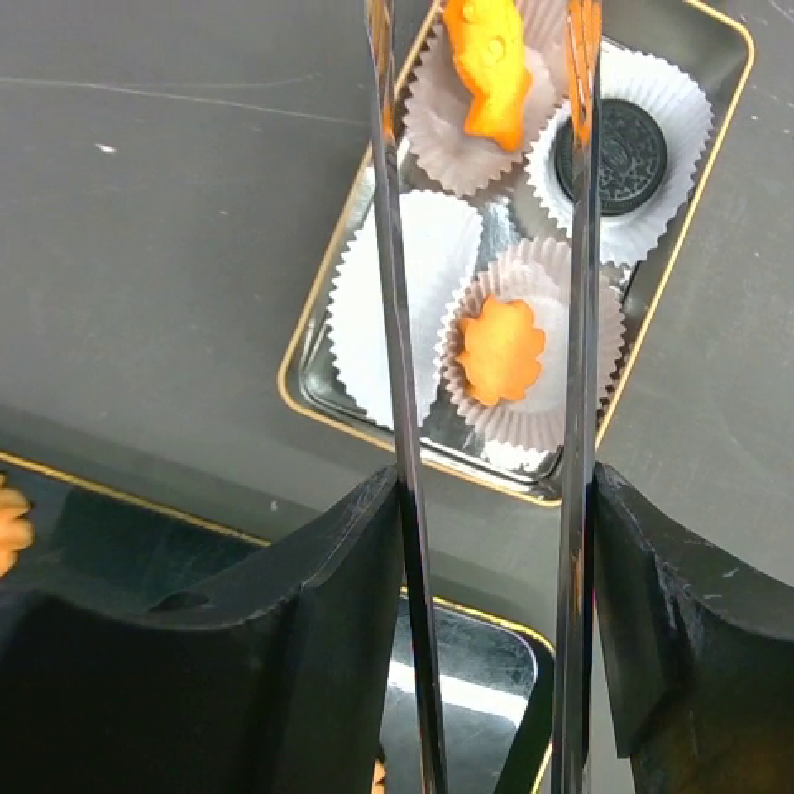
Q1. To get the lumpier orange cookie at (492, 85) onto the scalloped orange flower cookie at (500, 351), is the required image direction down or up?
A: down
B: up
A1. A

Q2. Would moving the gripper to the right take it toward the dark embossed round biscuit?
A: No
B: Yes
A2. B

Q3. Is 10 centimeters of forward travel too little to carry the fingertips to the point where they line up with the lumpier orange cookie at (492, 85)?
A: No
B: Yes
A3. B

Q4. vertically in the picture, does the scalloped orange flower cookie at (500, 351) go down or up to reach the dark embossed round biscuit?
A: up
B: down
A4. A

